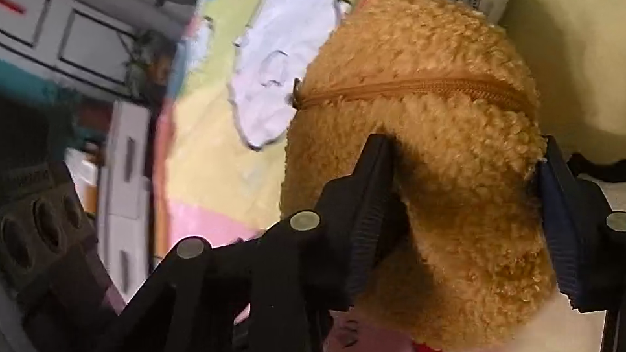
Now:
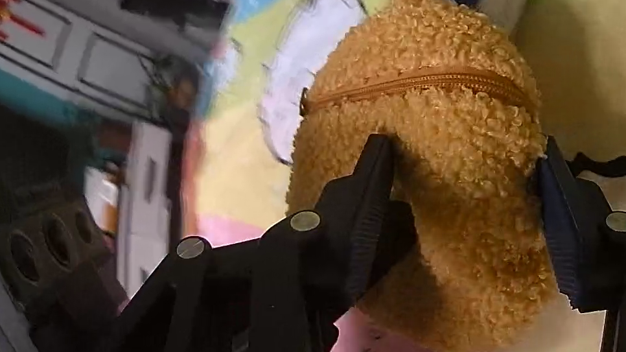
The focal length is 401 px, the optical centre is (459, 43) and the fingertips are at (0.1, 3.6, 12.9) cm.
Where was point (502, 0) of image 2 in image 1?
out of view
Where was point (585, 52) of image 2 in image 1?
[585, 36]
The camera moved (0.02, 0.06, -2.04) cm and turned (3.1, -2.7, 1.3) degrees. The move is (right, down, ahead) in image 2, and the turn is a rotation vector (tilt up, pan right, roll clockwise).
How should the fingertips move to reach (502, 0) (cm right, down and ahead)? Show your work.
Same point in image 1: out of view, so can't triangulate
Depth ~ 16.5 cm
Right of the camera = (x - centre x) * depth / focal length = (502 - 459) * 16.5 / 401 = 1.8 cm
Down from the camera = (y - centre y) * depth / focal length = (0 - 43) * 16.5 / 401 = -1.8 cm
Offset = (right, down, depth) - fingertips = (1.8, -1.8, 16.5) - (0.1, 3.6, 12.9) = (1.7, -5.4, 3.6) cm
Is that point where the fingertips would close? no
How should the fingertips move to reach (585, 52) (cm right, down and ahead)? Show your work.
Same point in image 1: (585, 36)
Lens distortion: small
Corrected for the turn = (585, 36) rotated by (-3.1, 2.7, -1.3) degrees = (606, 55)
Disparity in x = 606 - 585 = 21 px
Pixels from centre = 606 - 459 = 147 px
Depth = (focal length * move right - pixels from centre * move ahead) / disparity = (401 * 0.02 - 147 * (-2.04)) / 21 = (8.02 - (-299.88)) / 21 = 307.9 / 21 = 14.7 cm
Right of the camera ~ 4.8 cm
Down from the camera ~ 0.3 cm
Offset = (right, down, depth) - fingertips = (4.8, 0.3, 14.7) - (0.1, 3.6, 12.9) = (4.7, -3.3, 1.8) cm
Is that point where the fingertips would close? no
